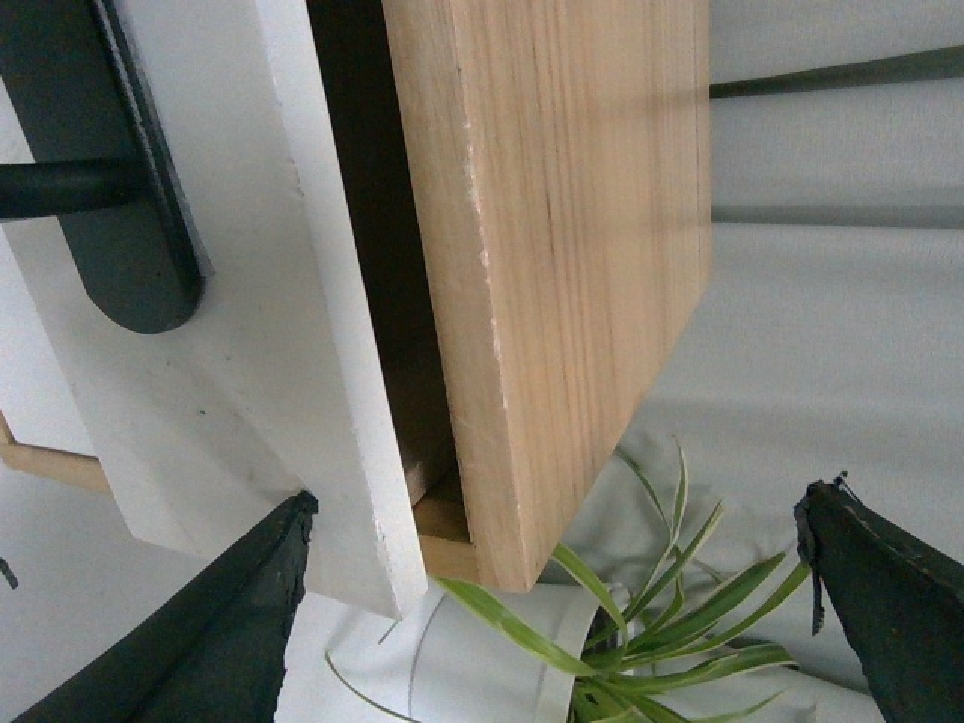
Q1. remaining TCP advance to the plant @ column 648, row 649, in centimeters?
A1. around 21.4 centimetres

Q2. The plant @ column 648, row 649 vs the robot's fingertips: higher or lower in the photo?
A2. lower

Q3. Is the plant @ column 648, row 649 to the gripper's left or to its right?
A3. right

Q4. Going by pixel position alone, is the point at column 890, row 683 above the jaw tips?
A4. no

